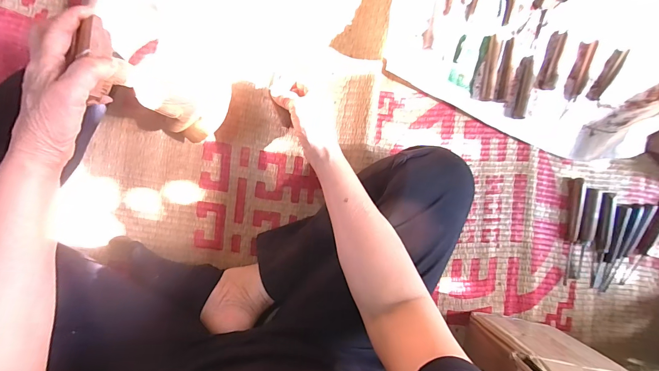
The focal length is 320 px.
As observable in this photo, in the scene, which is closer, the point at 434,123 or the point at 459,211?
the point at 459,211

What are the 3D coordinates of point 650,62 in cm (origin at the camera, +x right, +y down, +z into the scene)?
(53.1, -20.3, 53.7)

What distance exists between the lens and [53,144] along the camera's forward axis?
11.56 inches

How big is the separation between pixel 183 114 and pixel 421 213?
1.085 feet

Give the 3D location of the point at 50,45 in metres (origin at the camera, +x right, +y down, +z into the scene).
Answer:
(-0.259, -0.130, 0.301)

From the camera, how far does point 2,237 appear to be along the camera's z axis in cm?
27.1

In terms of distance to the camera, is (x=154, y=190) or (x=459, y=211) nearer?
(x=459, y=211)

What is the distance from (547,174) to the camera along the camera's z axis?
560 mm

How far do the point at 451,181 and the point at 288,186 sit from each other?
24.3cm

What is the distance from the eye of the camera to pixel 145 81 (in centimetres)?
38.2

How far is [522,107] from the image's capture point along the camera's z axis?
0.53 metres

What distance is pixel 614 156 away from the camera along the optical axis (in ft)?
1.73

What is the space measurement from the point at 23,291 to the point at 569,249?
73.3 centimetres

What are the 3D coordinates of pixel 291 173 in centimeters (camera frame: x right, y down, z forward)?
(-6.1, -1.9, 51.8)

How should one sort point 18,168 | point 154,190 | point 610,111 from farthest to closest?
point 610,111
point 154,190
point 18,168

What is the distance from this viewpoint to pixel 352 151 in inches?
20.60

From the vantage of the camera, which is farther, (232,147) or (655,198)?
(655,198)

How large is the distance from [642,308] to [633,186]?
217 mm

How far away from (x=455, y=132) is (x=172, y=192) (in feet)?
1.52

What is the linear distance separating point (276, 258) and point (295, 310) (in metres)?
0.07

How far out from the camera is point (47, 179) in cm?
29.9

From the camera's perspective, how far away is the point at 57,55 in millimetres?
303

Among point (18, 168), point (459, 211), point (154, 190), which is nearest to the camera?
point (18, 168)
